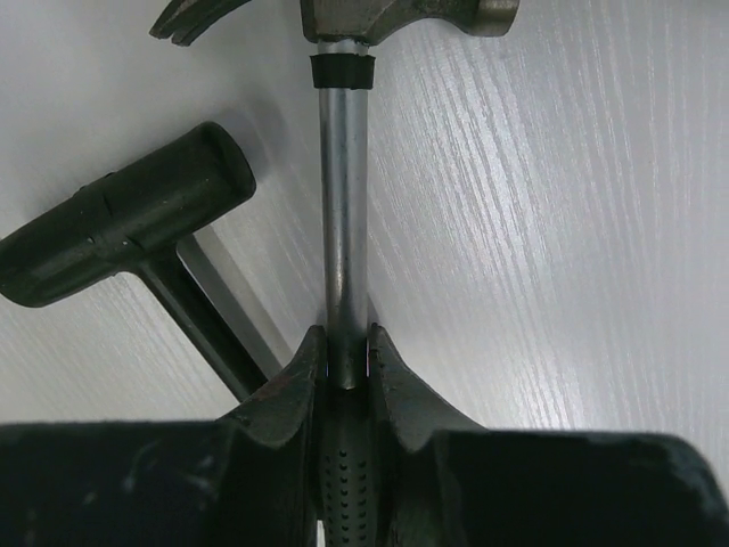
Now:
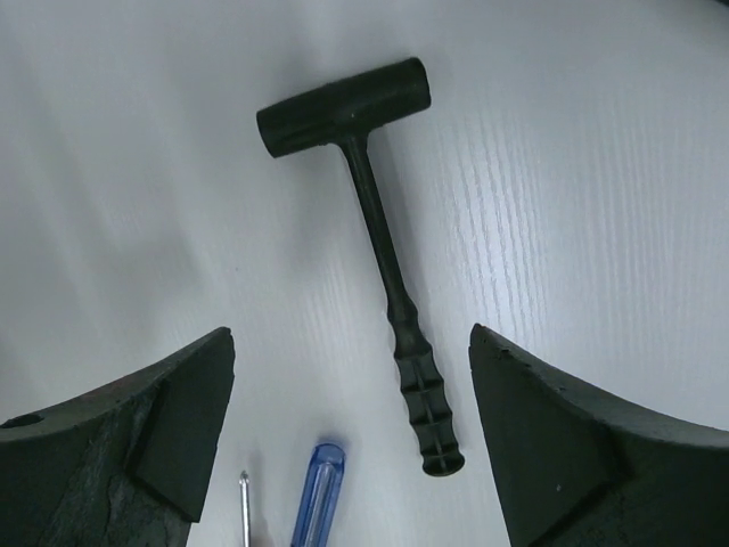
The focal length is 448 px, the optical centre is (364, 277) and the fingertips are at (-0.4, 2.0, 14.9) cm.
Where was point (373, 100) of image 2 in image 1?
[146, 216]
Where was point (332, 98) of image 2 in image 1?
[84, 223]
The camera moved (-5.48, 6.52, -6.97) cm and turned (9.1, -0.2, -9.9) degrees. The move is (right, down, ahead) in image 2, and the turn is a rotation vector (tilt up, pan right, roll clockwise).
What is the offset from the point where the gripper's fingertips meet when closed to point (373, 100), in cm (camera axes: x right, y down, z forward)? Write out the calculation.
Match in image 1: (146, 216)
Lens distortion: small
Corrected for the turn = (146, 216) rotated by (-9.1, 0.2, 9.9) degrees = (159, 251)
Disparity in x = 159 - 373 = -214 px
Pixels from centre = 159 - 364 = -205 px
Depth = (focal length * move right - pixels from centre * move ahead) / disparity = (448 * (-5.48) - (-205) * (-6.97)) / (-214) = (-2455.04 - 1428.85) / (-214) = -3883.89 / (-214) = 18.1 cm
Right of the camera = (x - centre x) * depth / focal length = (373 - 364) * 18.1 / 448 = 0.4 cm
Down from the camera = (y - centre y) * depth / focal length = (100 - 277) * 18.1 / 448 = -7.2 cm
From the fingertips = (right, down, depth) - fingertips = (0.4, -7.2, 18.1) - (-0.4, 2.0, 14.9) = (0.8, -9.2, 3.2) cm
Between the fingers? no
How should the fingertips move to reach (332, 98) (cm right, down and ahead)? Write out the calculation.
Match in image 1: (84, 223)
Lens distortion: small
Corrected for the turn = (84, 223) rotated by (-9.1, 0.2, 9.9) degrees = (97, 248)
Disparity in x = 97 - 332 = -235 px
Pixels from centre = 97 - 364 = -267 px
Depth = (focal length * move right - pixels from centre * move ahead) / disparity = (448 * (-5.48) - (-267) * (-6.97)) / (-235) = (-2455.04 - 1860.99) / (-235) = -4316.03 / (-235) = 18.4 cm
Right of the camera = (x - centre x) * depth / focal length = (332 - 364) * 18.4 / 448 = -1.3 cm
Down from the camera = (y - centre y) * depth / focal length = (98 - 277) * 18.4 / 448 = -7.4 cm
From the fingertips = (right, down, depth) - fingertips = (-1.3, -7.4, 18.4) - (-0.4, 2.0, 14.9) = (-0.9, -9.4, 3.5) cm
Between the fingers? no
